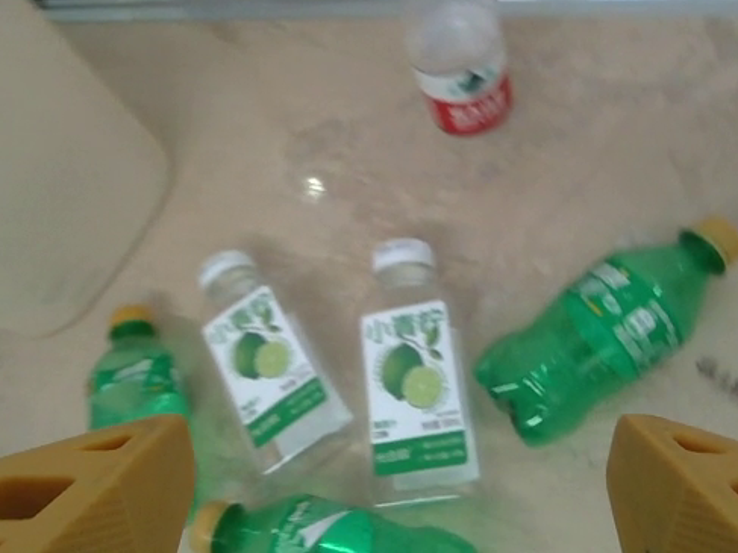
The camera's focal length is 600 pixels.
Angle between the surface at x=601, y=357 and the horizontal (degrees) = 37
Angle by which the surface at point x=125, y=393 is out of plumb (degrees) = 74
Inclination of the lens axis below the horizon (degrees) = 59
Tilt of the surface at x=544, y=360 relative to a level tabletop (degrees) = 14
